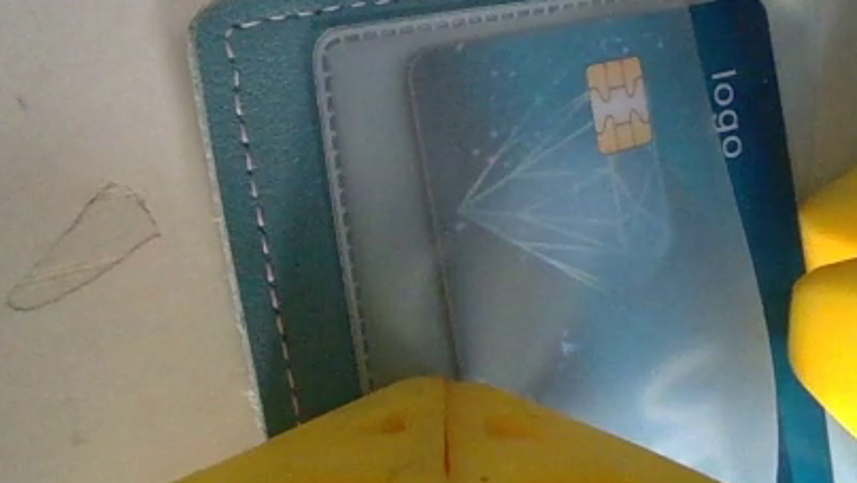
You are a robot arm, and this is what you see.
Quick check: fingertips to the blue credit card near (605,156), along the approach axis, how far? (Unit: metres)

Looks like 0.021 metres.

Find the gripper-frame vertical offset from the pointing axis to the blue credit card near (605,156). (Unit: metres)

The gripper should go 0.023 metres up.

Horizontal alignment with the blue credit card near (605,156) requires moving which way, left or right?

Pretty sure it's right.

